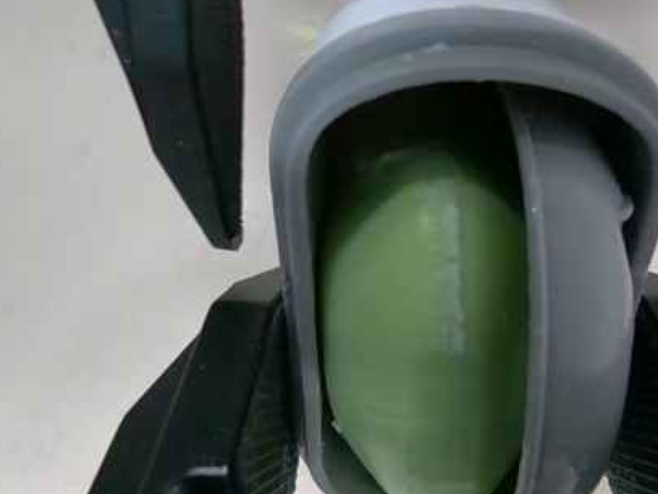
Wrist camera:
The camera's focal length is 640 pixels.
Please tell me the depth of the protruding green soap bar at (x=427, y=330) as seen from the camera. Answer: 5.9cm
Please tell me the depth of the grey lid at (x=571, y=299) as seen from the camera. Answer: 5.6cm
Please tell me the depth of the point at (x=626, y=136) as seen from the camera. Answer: 6.4cm
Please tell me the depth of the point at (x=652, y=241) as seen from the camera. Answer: 6.9cm
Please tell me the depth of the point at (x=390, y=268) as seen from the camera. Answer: 6.1cm
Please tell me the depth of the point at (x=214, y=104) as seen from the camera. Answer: 7.3cm
